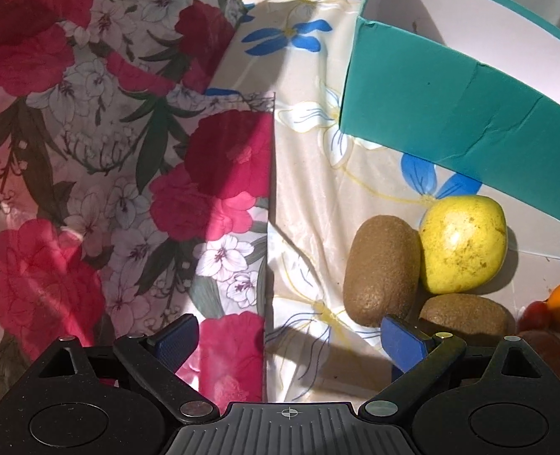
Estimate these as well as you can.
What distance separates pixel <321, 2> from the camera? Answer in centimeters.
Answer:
Its depth is about 35.4 centimeters.
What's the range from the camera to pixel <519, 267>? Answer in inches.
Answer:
Roughly 7.9 inches.
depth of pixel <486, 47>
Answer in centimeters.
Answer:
It's roughly 27.8 centimeters from the lens.
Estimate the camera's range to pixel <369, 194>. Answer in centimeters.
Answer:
I'd estimate 22.9 centimeters.
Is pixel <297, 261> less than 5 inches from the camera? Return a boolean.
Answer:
False
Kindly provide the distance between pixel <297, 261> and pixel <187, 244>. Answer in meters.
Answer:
About 0.078 meters, straight-line.
